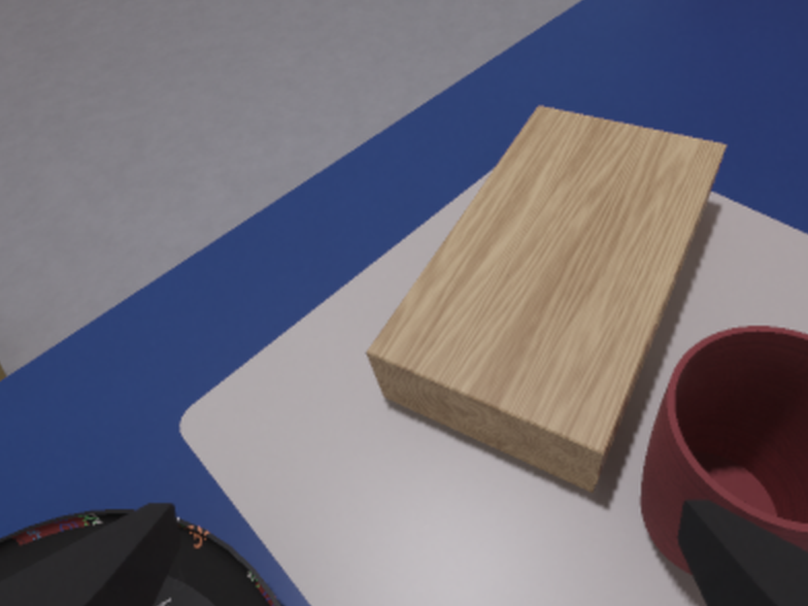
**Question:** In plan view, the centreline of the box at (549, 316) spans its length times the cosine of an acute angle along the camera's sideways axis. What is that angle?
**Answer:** about 59 degrees

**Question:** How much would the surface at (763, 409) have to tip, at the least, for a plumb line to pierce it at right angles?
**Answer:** about 86 degrees

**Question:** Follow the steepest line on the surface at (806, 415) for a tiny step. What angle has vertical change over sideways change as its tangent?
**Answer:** about 87 degrees

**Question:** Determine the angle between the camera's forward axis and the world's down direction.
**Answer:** about 39 degrees

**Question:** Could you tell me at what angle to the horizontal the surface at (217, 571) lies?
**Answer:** about 25 degrees

